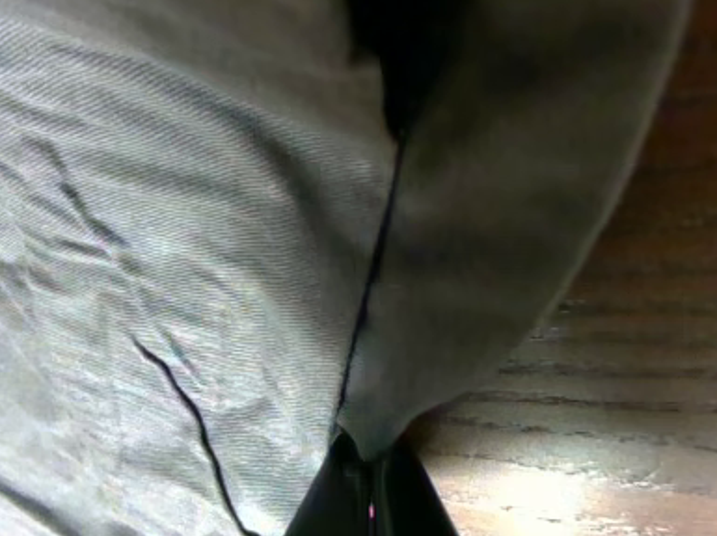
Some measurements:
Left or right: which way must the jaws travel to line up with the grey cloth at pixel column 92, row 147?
left
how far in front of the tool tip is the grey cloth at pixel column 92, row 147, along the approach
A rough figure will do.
1 centimetre
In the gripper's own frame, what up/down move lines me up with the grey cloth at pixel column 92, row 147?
5.1 cm up
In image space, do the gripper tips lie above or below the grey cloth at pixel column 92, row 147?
below
